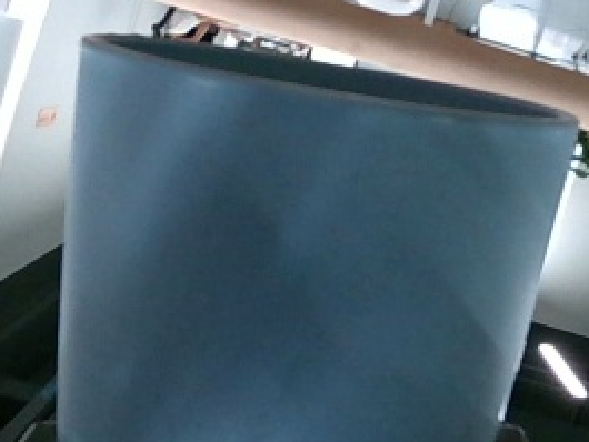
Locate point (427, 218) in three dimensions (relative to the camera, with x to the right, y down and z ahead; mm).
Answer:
(17, 0, 111)

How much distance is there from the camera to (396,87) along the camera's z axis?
158 mm

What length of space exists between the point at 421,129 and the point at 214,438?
0.166 feet

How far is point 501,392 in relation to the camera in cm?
13.5

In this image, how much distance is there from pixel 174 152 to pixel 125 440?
1.72 inches

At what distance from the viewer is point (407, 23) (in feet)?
0.684

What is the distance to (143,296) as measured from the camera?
11.9 centimetres

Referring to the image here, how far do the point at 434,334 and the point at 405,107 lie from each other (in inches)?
1.30

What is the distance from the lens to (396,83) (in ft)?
0.520

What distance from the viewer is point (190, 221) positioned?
112 millimetres

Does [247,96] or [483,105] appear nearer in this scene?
[247,96]

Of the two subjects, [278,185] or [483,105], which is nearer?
[278,185]

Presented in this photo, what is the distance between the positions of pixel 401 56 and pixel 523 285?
94 millimetres

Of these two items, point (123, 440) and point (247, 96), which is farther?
point (123, 440)

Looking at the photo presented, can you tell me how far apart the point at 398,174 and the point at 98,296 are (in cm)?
4.8

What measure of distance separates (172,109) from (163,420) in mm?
43

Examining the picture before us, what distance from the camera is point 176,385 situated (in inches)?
4.73

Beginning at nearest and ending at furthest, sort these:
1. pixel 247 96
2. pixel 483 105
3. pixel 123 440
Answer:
1. pixel 247 96
2. pixel 123 440
3. pixel 483 105

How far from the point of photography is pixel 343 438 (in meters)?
0.120

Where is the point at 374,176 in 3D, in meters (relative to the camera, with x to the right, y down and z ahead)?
(0.010, -0.006, 0.107)

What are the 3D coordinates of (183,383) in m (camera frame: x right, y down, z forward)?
(-0.015, 0.022, 0.120)

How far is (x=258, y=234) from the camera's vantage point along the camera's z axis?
0.110 metres

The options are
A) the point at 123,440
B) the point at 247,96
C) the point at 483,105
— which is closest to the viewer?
the point at 247,96
